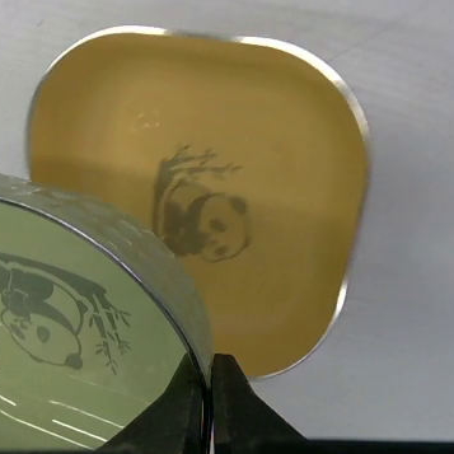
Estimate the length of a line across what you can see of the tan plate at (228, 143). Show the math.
True span ≈ 14.8 cm
Edge pixels: (87, 38), (345, 274)
Span in the image = sqrt((345 - 87)^2 + (274 - 38)^2) = 350 px
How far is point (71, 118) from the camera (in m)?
0.229
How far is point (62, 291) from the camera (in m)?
0.179
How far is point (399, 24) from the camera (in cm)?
23.7
